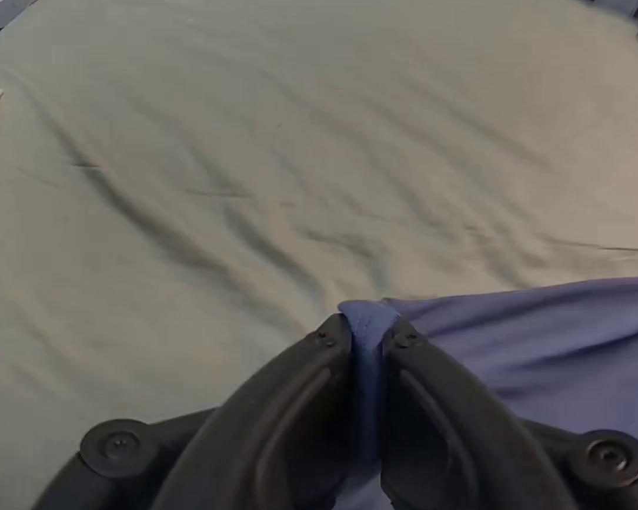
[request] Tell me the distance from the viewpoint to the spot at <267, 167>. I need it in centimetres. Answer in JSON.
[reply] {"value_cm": 23.9}
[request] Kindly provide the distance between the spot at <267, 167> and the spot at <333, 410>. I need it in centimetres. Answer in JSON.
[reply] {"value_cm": 18.8}
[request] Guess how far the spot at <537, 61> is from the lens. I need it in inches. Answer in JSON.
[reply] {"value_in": 13.2}
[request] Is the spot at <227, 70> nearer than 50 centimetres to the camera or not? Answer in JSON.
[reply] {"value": true}
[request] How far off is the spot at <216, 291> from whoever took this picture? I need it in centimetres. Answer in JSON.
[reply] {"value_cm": 20.1}
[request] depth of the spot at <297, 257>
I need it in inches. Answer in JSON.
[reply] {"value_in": 8.3}
